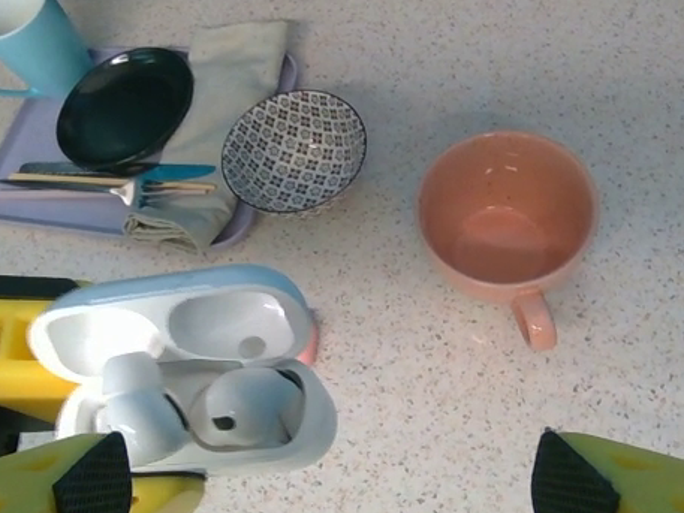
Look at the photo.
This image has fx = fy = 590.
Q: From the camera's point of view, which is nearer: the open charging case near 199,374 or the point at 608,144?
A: open charging case near 199,374
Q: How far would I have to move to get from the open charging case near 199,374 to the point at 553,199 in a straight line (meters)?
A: 0.342
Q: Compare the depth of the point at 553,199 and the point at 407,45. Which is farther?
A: point at 407,45
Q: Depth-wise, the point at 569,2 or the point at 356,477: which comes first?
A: point at 356,477
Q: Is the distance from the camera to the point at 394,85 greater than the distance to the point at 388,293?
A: yes
